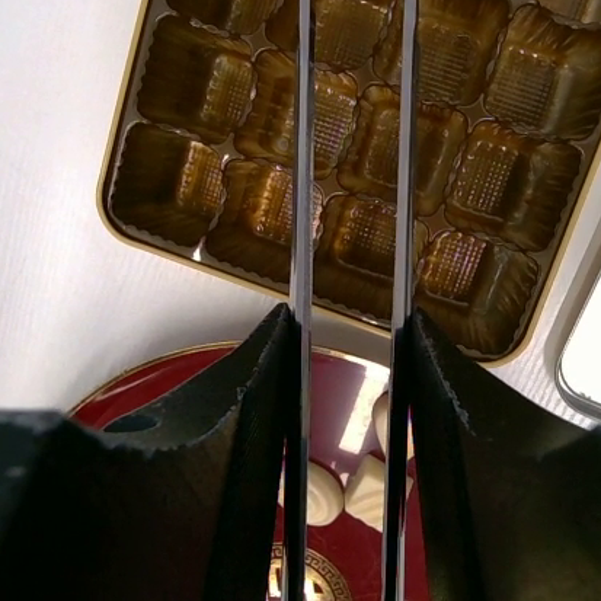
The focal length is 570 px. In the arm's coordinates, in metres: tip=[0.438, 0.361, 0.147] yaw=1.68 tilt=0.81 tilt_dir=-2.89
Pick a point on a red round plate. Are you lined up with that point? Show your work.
Red round plate: at (344, 560)
Going straight down, the gripper lands at: (390, 272)
Error right in the image ≈ -0.024 m
Error up in the image ≈ -0.152 m
Image right, in the arm's axes = (cos(yaw), sin(yaw)) = (cos(1.68), sin(1.68)) = (-0.109, 0.994)
Image up, in the arm's axes = (-sin(yaw), cos(yaw)) = (-0.994, -0.109)
Move = error right · image right + error up · image up = -0.024 · (-0.109, 0.994) + (-0.152) · (-0.994, -0.109) = (0.154, -0.007) m
Goal = tip + move = (0.438, 0.361) + (0.154, -0.007) = (0.592, 0.354) m
Distance to move = √(0.154² + (-0.007)²) = 0.154 m
Lined up (within 0.02 m)? 0.154 ≥ 0.02, so no
